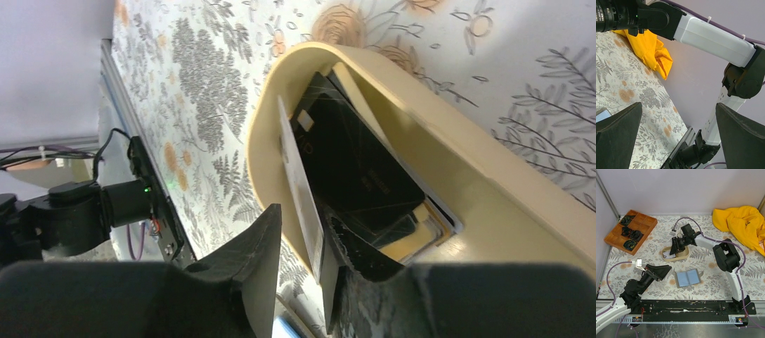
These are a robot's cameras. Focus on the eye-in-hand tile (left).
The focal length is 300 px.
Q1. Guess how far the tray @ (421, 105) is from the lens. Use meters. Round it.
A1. 0.11

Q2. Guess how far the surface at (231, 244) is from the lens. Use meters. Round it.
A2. 0.09

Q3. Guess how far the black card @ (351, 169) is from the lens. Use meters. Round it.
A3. 0.15

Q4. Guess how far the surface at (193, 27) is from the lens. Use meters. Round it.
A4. 0.29

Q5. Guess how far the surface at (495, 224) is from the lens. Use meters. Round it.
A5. 0.13

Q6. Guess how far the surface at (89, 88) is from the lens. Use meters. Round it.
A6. 0.60

